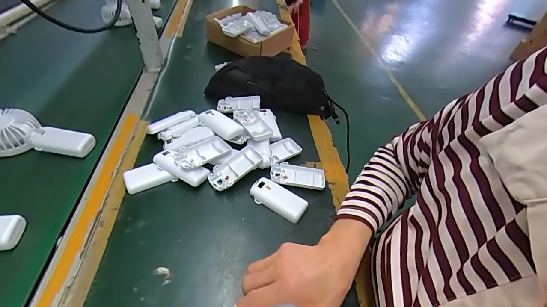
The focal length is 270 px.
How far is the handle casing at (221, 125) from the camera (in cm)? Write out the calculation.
Edges: (201, 112), (238, 136)
True span ≈ 8.3 cm
Apparent span = √((238 − 201)² + (136 − 112)²) = 44 px
Depth = focal length × true span ÷ apparent span = 270 × 8.3 ÷ 44 = 50.9 cm
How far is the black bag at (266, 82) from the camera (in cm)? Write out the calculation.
Edges: (206, 87), (334, 109)
True span ≈ 29.8 cm
Apparent span = √((334 − 206)² + (109 − 87)²) = 130 px
Depth = focal length × true span ÷ apparent span = 270 × 29.8 ÷ 130 = 61.9 cm
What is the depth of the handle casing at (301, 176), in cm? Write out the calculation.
Edges: (270, 171), (325, 180)
True span ≈ 9.8 cm
Apparent span = √((325 − 270)² + (180 − 171)²) = 56 px
Depth = focal length × true span ÷ apparent span = 270 × 9.8 ÷ 56 = 47.2 cm
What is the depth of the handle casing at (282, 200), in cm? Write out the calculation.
Edges: (252, 185), (303, 214)
True span ≈ 9.6 cm
Apparent span = √((303 − 252)² + (214 − 185)²) = 59 px
Depth = focal length × true span ÷ apparent span = 270 × 9.6 ÷ 59 = 43.9 cm
